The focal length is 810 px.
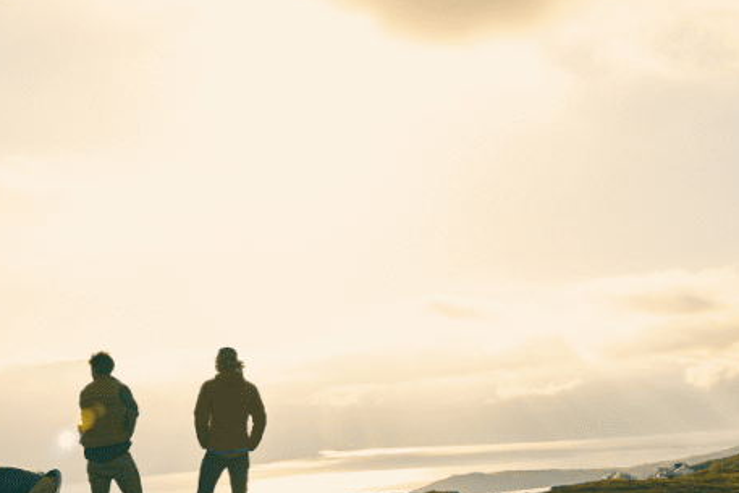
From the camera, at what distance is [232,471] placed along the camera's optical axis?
1991cm

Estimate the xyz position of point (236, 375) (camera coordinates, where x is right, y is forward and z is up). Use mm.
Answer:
(-3515, 20401, -3440)

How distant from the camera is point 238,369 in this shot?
20.4 meters

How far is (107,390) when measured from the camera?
19640 millimetres

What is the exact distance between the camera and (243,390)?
803 inches

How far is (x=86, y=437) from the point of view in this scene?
765 inches

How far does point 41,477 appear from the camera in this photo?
2037cm

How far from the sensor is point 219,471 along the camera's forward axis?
19849mm

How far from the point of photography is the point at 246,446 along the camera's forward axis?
20.3m

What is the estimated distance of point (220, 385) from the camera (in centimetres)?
2030
